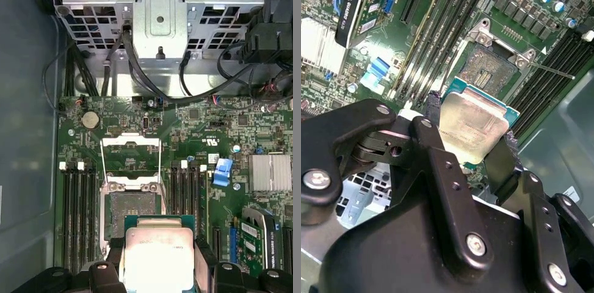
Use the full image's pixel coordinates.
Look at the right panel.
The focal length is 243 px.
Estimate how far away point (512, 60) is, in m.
0.246
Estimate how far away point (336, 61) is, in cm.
24.9
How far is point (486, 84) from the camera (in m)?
0.262
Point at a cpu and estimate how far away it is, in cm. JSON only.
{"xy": [475, 122], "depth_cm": 14.2}
